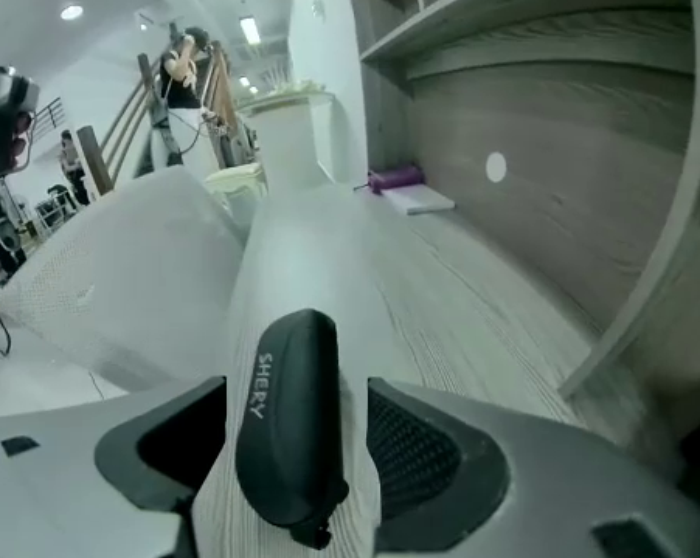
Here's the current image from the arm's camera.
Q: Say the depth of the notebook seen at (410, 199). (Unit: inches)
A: 20.1 in
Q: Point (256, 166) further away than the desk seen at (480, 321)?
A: Yes
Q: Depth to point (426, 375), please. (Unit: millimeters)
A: 213 mm
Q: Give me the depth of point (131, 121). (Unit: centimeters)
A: 204.3 cm
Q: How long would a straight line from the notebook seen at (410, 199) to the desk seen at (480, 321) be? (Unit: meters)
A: 0.335 m
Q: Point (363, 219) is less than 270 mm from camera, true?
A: No
